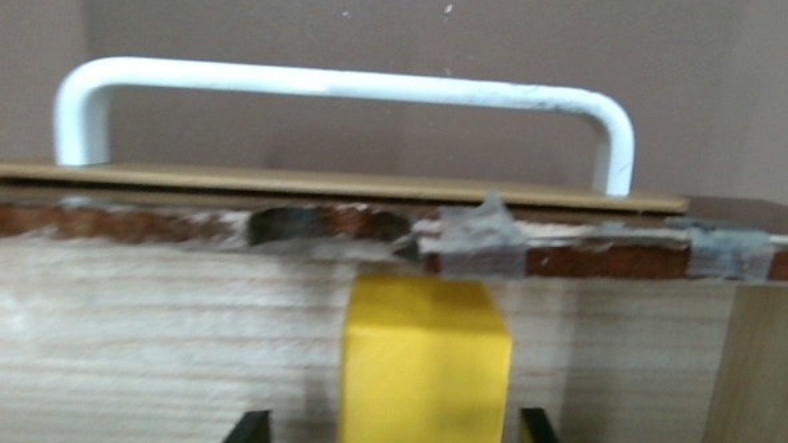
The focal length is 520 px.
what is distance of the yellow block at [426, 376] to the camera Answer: Approx. 14.3 cm.
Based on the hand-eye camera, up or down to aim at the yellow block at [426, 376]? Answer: Up.
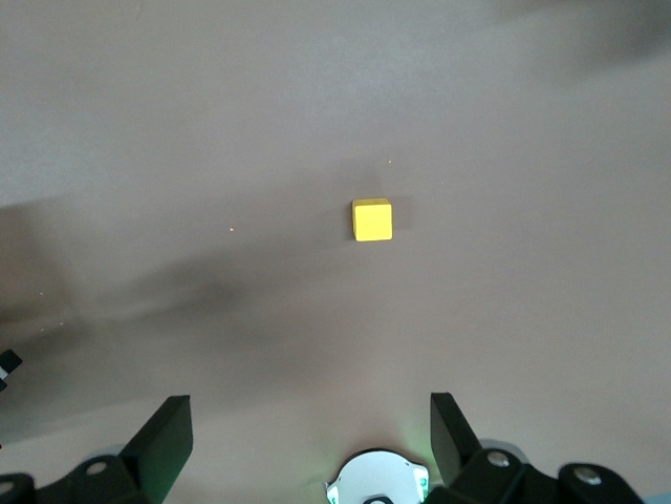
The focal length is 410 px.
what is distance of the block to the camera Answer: Approx. 54.5 cm.
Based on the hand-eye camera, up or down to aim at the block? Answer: Up.
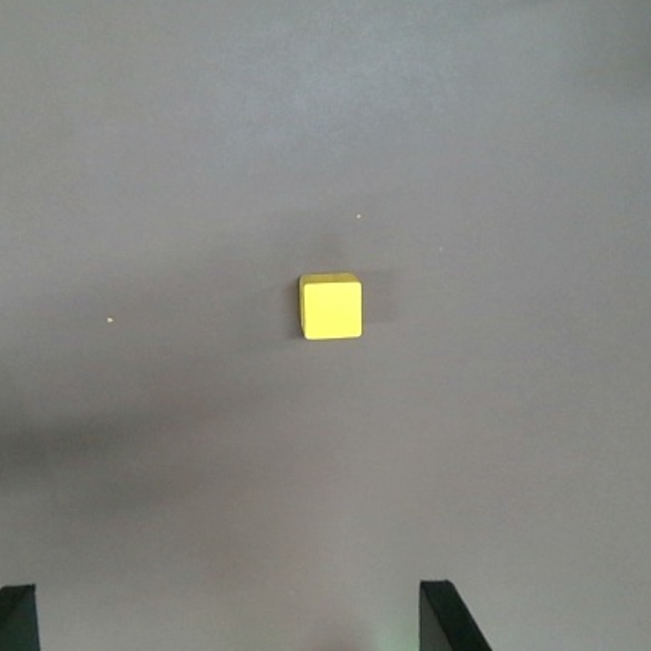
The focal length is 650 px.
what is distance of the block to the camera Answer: Approx. 55.6 cm.
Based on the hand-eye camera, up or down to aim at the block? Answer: Up.
